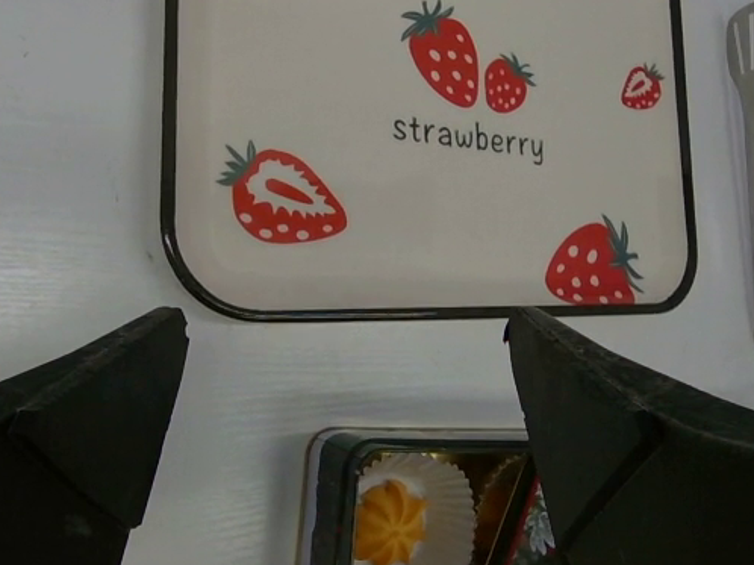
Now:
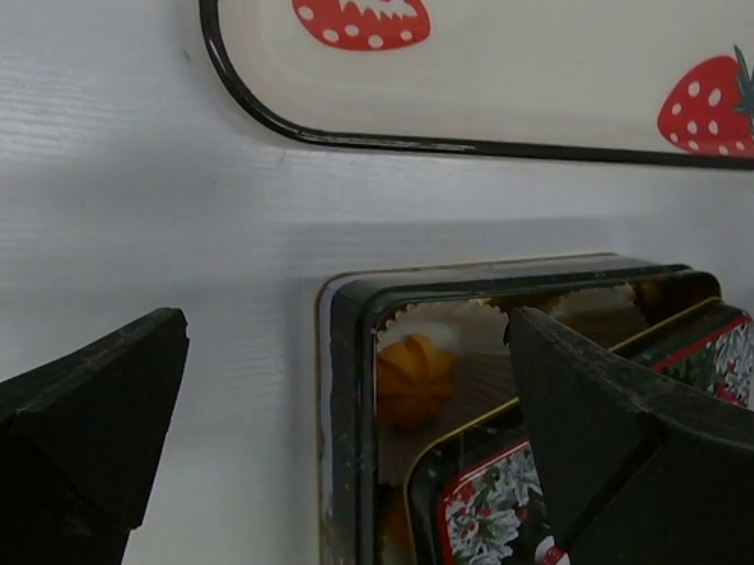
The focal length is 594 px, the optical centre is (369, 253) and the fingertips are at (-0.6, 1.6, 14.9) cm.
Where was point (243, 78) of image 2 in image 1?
[193, 272]
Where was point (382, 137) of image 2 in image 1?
[310, 311]
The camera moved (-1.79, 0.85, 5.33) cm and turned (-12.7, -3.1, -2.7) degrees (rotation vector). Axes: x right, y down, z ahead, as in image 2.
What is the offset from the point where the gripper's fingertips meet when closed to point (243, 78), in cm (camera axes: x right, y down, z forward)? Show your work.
In image 1: (193, 272)
Lens distortion: small
With the camera's turn undone = (193, 272) rotated by (12.7, 3.1, 2.7) degrees = (227, 132)
Disparity in y = 132 - 78 = 54 px
Pixels from centre = 132 - 253 = -121 px
Depth = (focal length * move down - pixels from centre * move ahead) / disparity = (594 * 0.85 - (-121) * 5.33) / 54 = (504.9 - (-644.93)) / 54 = 1149.83 / 54 = 21.3 cm
Right of the camera = (x - centre x) * depth / focal length = (243 - 369) * 21.3 / 594 = -4.5 cm
Down from the camera = (y - centre y) * depth / focal length = (78 - 253) * 21.3 / 594 = -6.3 cm
Offset = (right, down, depth) - fingertips = (-4.5, -6.3, 21.3) - (-0.6, 1.6, 14.9) = (-3.9, -7.9, 6.4) cm
Is that point where the fingertips would close? no
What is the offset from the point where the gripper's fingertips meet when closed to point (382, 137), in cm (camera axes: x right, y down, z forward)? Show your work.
In image 1: (310, 311)
Lens distortion: small
With the camera's turn undone = (310, 311) rotated by (12.7, 3.1, 2.7) degrees = (343, 177)
Disparity in y = 177 - 137 = 40 px
Pixels from centre = 177 - 253 = -76 px
Depth = (focal length * move down - pixels from centre * move ahead) / disparity = (594 * 0.85 - (-76) * 5.33) / 40 = (504.9 - (-405.08)) / 40 = 909.98 / 40 = 22.7 cm
Right of the camera = (x - centre x) * depth / focal length = (382 - 369) * 22.7 / 594 = 0.5 cm
Down from the camera = (y - centre y) * depth / focal length = (137 - 253) * 22.7 / 594 = -4.4 cm
Offset = (right, down, depth) - fingertips = (0.5, -4.4, 22.7) - (-0.6, 1.6, 14.9) = (1.1, -6.0, 7.8) cm
Is that point where the fingertips would close? no
